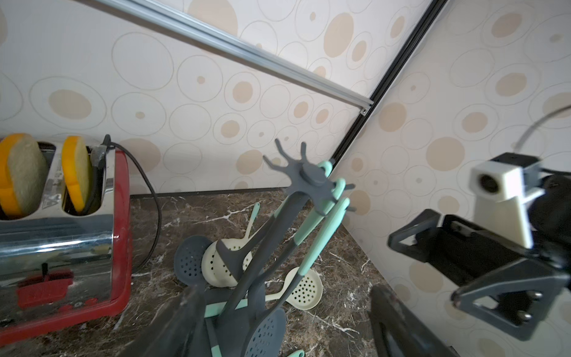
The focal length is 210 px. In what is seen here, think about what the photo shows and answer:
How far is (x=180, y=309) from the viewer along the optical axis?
77 mm

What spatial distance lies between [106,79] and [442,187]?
94.1 cm

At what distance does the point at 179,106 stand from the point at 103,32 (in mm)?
174

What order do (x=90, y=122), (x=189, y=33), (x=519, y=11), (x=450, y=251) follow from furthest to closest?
1. (x=519, y=11)
2. (x=90, y=122)
3. (x=189, y=33)
4. (x=450, y=251)

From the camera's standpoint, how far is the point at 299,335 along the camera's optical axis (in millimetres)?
483

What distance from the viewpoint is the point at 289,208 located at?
21.9 centimetres

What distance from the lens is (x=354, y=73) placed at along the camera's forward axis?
2.359ft

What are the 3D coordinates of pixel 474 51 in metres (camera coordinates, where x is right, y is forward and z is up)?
(0.574, 0.623, 0.361)

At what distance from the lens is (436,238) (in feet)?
0.888

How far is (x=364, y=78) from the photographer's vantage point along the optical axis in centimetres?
75.7

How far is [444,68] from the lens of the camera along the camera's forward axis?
0.679 metres

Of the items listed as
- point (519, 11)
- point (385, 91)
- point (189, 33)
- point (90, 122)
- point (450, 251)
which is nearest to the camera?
point (450, 251)

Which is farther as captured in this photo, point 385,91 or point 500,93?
point 385,91

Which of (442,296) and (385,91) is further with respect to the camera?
(385,91)

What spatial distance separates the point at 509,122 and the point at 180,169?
94.7cm

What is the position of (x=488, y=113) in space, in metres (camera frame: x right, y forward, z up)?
(0.594, 0.601, 0.177)

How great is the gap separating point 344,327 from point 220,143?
599mm

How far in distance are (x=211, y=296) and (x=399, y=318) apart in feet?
1.571

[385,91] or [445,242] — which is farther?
[385,91]

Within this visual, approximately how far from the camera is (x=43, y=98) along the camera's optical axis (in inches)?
14.81

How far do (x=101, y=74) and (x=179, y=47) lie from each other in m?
0.153

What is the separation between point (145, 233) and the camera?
50.0 centimetres

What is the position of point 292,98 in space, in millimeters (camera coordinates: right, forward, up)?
(24, 664, 240)
